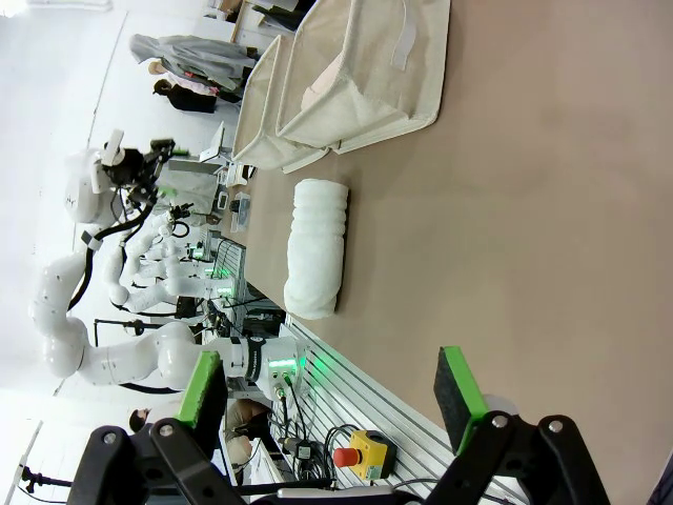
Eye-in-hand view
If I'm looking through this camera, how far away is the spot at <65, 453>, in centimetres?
258.5
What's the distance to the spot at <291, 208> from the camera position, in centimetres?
84.8
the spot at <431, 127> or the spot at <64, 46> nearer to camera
spot at <431, 127>
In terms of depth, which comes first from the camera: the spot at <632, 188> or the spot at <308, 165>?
spot at <632, 188>
